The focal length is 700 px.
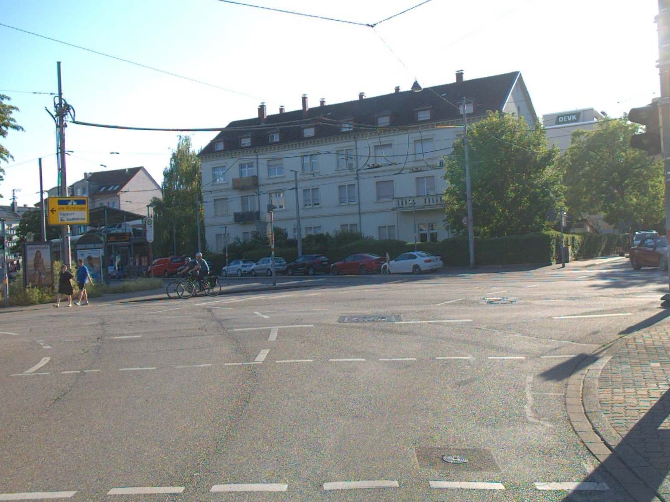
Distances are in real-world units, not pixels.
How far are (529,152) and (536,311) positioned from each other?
3577cm

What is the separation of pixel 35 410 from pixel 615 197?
7743cm

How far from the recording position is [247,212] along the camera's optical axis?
7790 centimetres

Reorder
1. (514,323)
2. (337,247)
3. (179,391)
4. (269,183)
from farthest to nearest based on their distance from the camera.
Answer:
(269,183), (337,247), (514,323), (179,391)

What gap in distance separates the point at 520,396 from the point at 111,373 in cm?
518

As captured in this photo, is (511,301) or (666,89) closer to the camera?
(666,89)

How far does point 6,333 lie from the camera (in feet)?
49.4

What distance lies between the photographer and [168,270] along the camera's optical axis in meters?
70.3

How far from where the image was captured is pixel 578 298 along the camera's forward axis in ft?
55.0

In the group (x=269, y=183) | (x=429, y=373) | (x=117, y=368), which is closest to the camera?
(x=429, y=373)

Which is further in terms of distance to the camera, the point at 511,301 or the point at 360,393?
the point at 511,301

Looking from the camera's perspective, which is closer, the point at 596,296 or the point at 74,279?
the point at 596,296

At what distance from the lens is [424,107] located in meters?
68.0

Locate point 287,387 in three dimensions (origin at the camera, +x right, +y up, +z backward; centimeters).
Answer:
(-53, -143, -769)

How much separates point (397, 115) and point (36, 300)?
4725cm

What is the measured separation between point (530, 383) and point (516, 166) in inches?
1666

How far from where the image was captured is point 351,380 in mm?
7878

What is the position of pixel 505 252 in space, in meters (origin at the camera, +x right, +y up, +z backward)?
(10.73, -0.09, -43.64)

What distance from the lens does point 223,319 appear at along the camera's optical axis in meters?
14.9

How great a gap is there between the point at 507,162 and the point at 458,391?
4344 cm

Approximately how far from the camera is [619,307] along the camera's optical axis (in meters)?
14.3

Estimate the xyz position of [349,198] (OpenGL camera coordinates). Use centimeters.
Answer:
(156, 518, -7258)

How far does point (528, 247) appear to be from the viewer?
4319 cm
